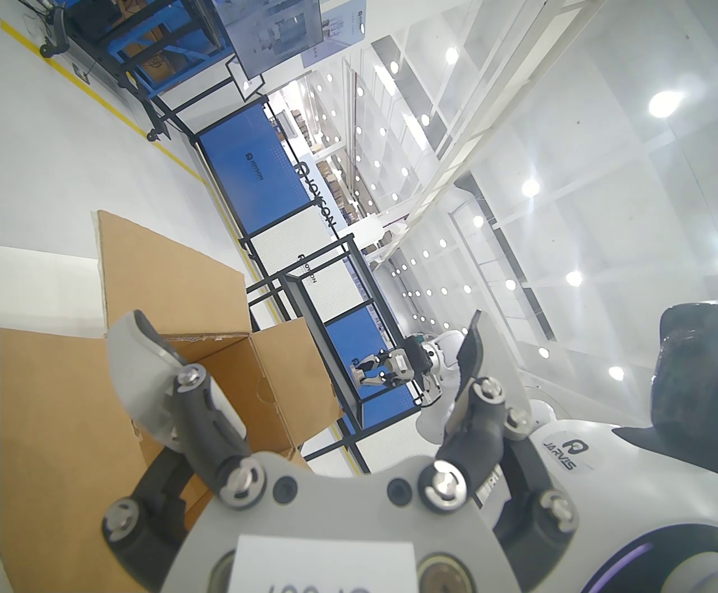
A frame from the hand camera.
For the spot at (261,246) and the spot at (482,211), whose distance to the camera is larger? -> The spot at (482,211)
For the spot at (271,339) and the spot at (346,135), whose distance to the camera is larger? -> The spot at (346,135)
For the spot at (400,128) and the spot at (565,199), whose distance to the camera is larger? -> The spot at (400,128)
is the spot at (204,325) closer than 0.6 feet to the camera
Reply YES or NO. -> NO
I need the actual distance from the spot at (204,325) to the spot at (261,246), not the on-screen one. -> Approx. 10.3 feet
